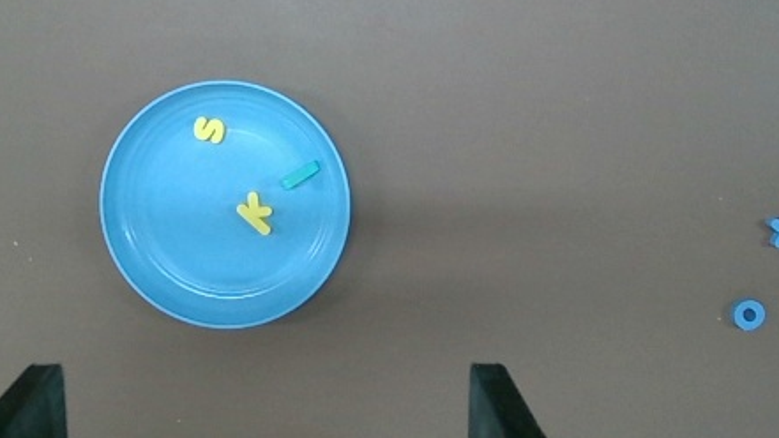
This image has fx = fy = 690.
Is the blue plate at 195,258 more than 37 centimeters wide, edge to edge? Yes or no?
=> no
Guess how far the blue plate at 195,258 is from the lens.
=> The blue plate at 195,258 sits about 56 centimeters away.
